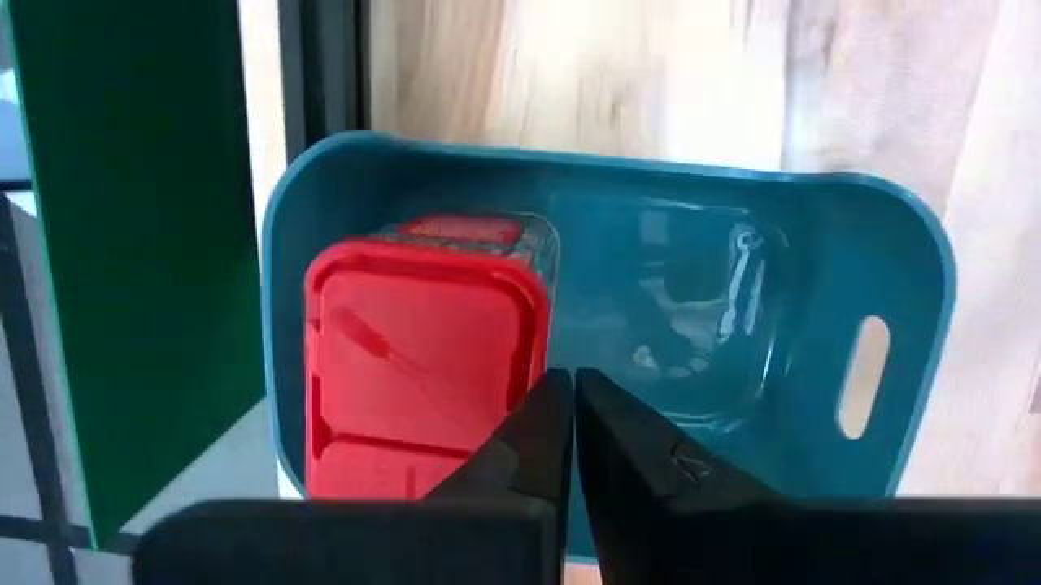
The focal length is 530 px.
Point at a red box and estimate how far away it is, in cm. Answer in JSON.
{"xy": [426, 377], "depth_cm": 10.1}
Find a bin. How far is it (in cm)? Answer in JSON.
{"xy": [911, 309], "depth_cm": 11.9}
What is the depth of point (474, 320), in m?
0.098
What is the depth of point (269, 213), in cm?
11.8
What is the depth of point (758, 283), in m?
0.172
